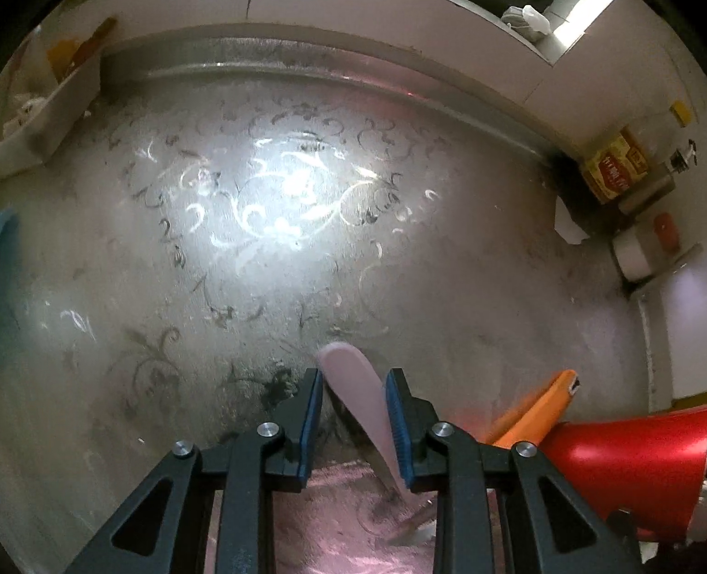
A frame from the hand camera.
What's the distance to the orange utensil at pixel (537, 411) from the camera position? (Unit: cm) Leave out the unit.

15.1

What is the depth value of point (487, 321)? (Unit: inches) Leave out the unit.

6.5

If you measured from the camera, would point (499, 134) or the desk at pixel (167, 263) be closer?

desk at pixel (167, 263)

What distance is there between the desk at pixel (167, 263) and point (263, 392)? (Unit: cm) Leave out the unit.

8.0

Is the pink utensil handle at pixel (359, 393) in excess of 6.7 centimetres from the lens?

yes

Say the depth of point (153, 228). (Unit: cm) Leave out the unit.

12.4

